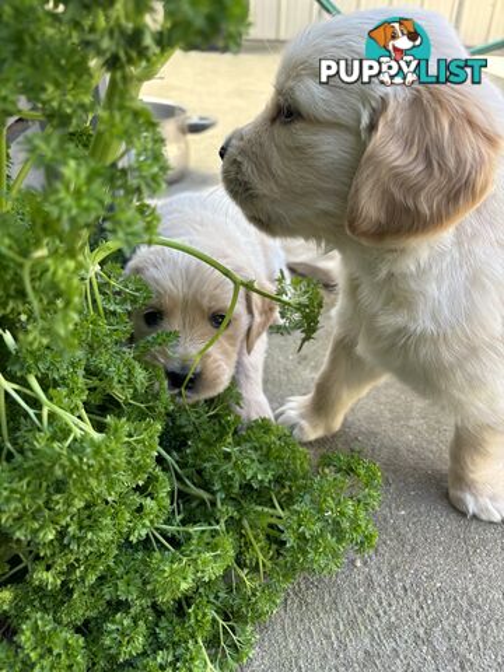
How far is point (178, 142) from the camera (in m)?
0.710
